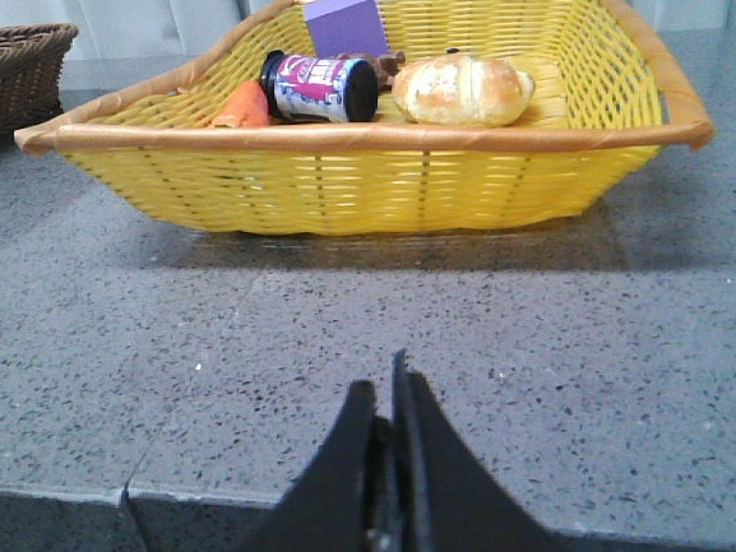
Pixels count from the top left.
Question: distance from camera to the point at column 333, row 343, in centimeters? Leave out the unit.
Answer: 25.2

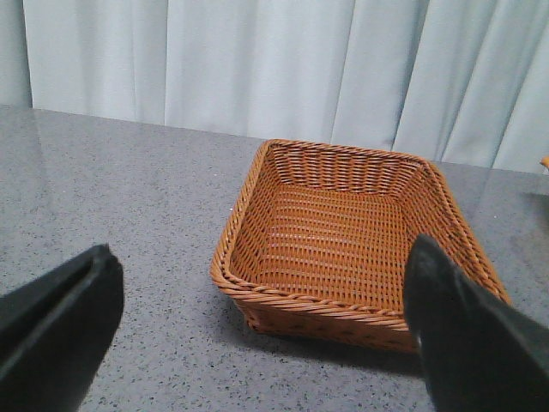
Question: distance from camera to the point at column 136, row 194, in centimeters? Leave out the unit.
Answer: 56.0

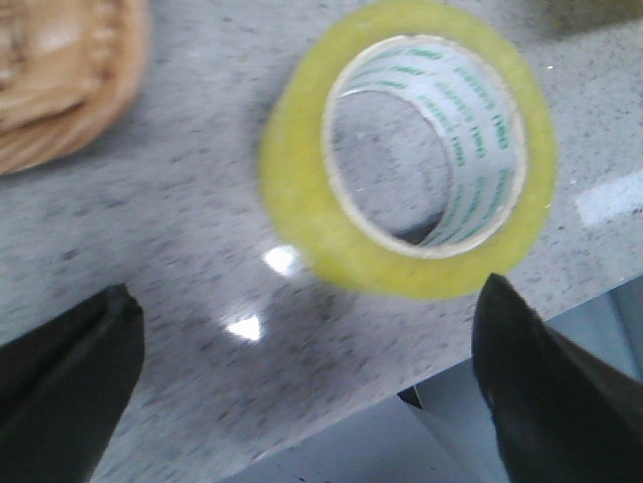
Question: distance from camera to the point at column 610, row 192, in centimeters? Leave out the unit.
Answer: 25.6

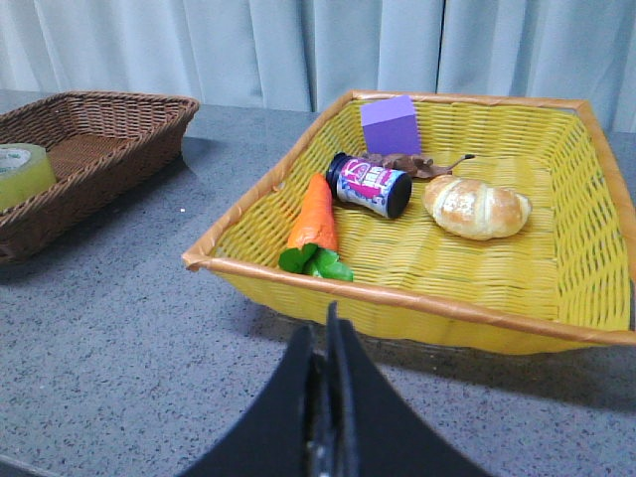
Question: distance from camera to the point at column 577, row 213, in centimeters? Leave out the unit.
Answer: 42.4

